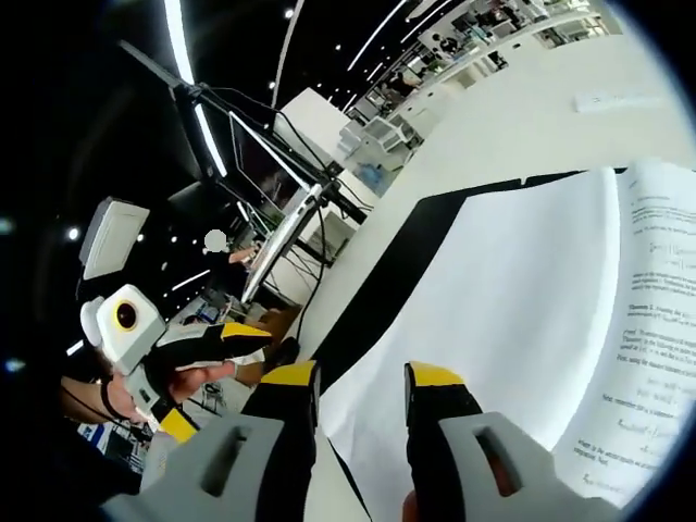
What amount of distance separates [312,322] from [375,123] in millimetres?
3115

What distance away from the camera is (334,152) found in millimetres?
3808

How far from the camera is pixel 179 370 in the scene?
0.536 ft

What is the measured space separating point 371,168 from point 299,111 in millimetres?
1890

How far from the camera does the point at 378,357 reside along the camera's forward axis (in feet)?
0.658

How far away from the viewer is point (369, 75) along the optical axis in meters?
4.050

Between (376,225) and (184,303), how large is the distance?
5918mm

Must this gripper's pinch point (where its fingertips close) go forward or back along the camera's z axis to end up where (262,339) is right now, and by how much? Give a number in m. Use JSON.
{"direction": "forward", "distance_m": 0.051}

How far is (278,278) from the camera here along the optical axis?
1793mm

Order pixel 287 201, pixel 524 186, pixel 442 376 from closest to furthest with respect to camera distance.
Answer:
pixel 442 376, pixel 524 186, pixel 287 201

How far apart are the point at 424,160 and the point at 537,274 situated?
16.63 inches

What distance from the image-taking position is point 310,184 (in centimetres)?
40.9

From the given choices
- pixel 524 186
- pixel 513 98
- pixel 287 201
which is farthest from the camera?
pixel 287 201

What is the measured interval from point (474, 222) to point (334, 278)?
11.12 inches

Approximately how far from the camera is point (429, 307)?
0.633 feet

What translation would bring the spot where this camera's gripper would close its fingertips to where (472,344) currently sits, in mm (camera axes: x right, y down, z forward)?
(73, -9, 8)

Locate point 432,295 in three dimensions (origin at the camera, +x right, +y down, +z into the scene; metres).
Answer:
(0.068, 0.027, 0.199)

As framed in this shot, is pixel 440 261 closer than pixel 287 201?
Yes

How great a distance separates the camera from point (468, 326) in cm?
14.6

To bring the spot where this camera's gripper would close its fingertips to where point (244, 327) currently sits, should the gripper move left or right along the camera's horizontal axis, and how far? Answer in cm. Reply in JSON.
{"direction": "left", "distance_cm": 10.3}

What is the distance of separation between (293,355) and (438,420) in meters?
0.325

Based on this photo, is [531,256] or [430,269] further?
[430,269]

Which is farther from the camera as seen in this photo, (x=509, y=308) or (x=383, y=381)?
(x=383, y=381)

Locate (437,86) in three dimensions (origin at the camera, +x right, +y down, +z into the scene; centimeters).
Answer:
(82.5, -184.7, 172.4)

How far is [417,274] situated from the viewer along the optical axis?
0.782 ft

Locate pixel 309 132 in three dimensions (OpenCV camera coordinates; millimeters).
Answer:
(-890, -2466, 3663)

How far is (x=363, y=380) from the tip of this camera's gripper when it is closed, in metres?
0.082
